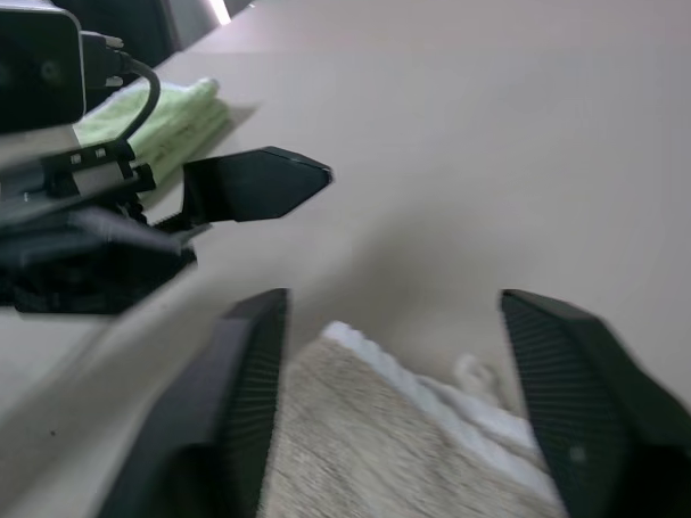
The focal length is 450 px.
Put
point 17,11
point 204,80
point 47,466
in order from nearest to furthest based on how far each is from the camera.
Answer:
point 17,11
point 47,466
point 204,80

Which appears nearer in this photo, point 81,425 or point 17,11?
point 17,11

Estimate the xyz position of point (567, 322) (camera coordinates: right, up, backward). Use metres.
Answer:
(0.038, -0.011, -0.077)

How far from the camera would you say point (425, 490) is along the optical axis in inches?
6.34

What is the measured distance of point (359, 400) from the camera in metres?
0.194

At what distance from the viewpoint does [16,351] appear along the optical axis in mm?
299

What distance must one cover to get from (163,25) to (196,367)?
2.755 ft

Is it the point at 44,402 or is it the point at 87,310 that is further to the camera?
the point at 44,402

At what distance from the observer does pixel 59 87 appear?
0.159m

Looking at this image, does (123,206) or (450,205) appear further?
(450,205)

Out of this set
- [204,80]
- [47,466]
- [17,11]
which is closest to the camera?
[17,11]

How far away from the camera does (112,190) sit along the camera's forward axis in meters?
0.185

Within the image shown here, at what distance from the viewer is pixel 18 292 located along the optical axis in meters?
0.163

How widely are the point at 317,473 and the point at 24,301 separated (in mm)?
129

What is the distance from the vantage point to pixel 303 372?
211mm

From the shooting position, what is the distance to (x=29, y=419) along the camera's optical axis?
25.5 cm

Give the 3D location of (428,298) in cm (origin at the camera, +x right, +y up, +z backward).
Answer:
(4.2, -2.0, -22.6)

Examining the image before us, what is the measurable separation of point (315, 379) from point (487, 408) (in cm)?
7.6

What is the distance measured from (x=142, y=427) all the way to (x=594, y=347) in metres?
0.070

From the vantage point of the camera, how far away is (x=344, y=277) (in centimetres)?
25.4

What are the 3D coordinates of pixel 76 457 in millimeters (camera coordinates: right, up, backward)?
(-138, -102, -228)

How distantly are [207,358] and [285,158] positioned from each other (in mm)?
126

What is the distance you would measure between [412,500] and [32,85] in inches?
7.76
